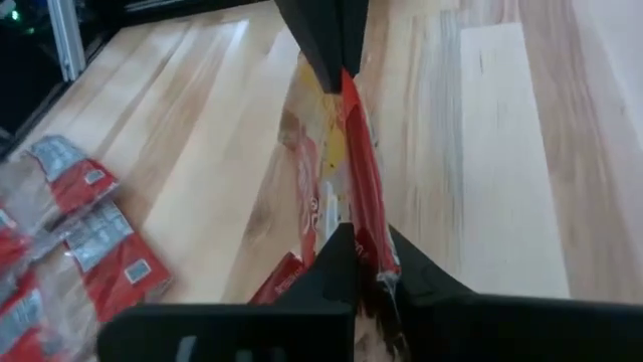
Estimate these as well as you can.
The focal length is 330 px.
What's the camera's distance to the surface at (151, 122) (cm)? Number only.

31

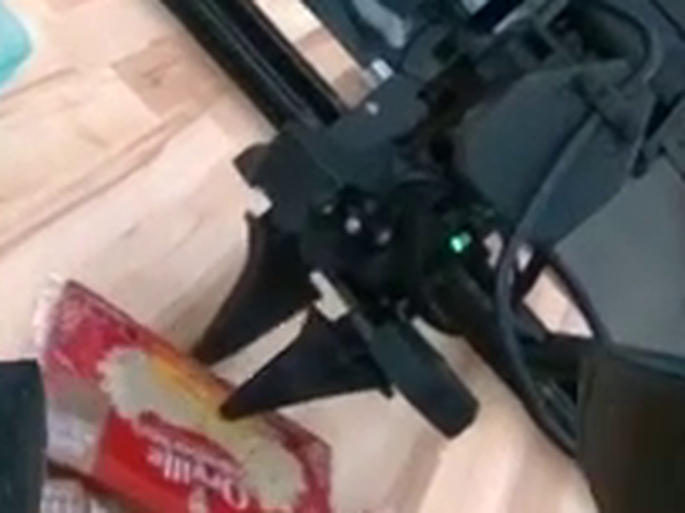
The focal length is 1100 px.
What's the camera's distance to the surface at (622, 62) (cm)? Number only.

49

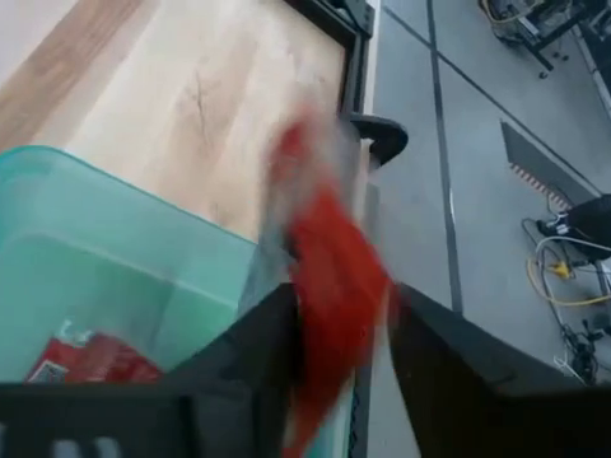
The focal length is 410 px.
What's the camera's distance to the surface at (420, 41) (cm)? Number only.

300

